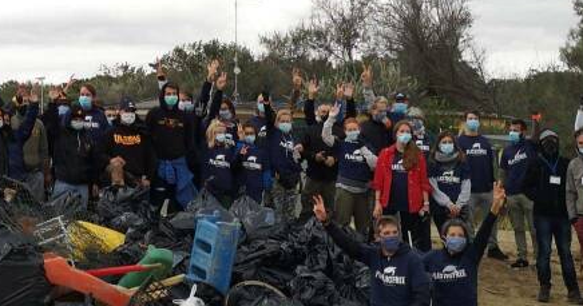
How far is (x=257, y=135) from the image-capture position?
1132cm

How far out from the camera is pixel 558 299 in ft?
34.6

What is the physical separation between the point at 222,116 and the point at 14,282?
16.0ft

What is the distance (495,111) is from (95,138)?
2165cm

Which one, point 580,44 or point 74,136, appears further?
point 580,44

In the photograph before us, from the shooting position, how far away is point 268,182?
11.5 meters

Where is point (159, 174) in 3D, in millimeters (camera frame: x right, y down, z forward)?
(-1554, 251, 10816)

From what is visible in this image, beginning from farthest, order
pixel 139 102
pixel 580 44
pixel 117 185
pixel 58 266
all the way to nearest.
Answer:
pixel 139 102 → pixel 580 44 → pixel 117 185 → pixel 58 266

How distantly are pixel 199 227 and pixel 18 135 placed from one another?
151 inches

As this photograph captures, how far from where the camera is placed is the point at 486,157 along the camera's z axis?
38.4 feet

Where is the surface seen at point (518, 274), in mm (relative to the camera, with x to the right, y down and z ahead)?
(2715, 1486, 11741)

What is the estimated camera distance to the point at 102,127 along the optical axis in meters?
10.7

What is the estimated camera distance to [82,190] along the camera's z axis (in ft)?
33.8

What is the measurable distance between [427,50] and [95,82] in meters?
15.5

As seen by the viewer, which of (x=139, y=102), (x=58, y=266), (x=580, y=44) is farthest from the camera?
(x=139, y=102)

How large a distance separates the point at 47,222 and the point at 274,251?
2.12 meters

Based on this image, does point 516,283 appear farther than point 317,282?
Yes

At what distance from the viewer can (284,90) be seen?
129 ft

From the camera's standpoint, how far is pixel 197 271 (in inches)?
291

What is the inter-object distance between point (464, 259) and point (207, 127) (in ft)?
15.4

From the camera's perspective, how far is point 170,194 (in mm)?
11000

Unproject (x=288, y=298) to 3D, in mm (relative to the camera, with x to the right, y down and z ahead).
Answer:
(-32, 1126, 7182)

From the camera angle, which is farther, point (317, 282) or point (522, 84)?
point (522, 84)
